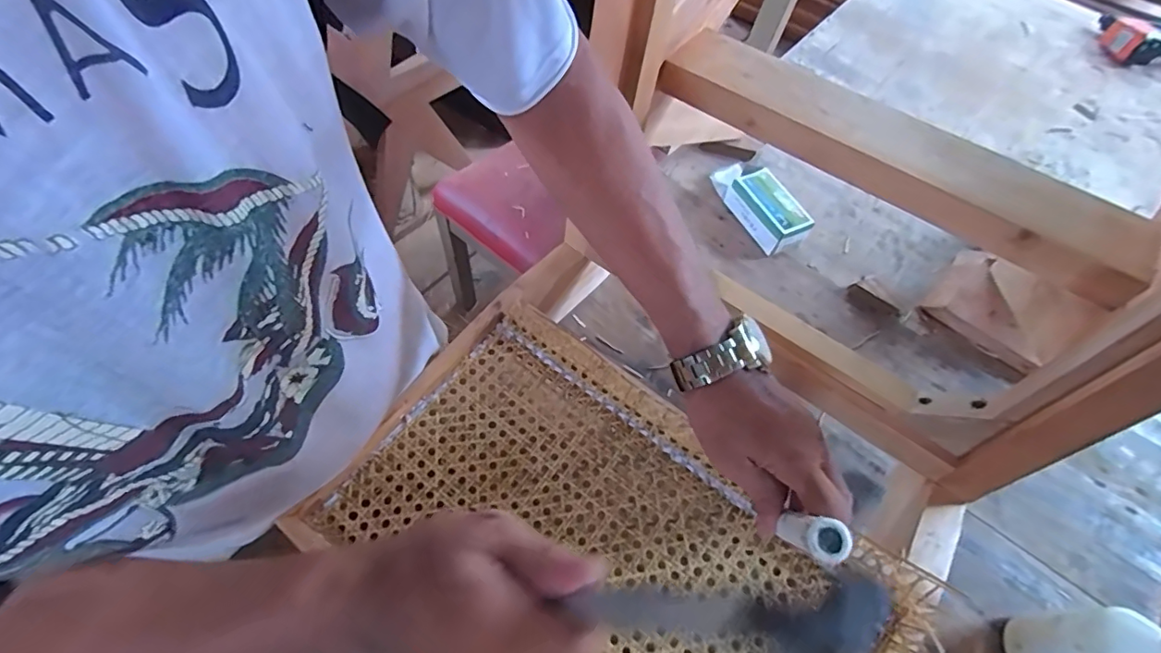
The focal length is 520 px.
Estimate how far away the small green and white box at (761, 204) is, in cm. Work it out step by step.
Opposite edges: (730, 165), (795, 243)
Actual size ≈ 16.0 cm
Apparent size = sqrt((795 - 730)^2 + (243 - 165)^2) = 102 px
Depth = focal length * actual size / apparent size = 520 * 16.0 / 102 = 81.6 cm
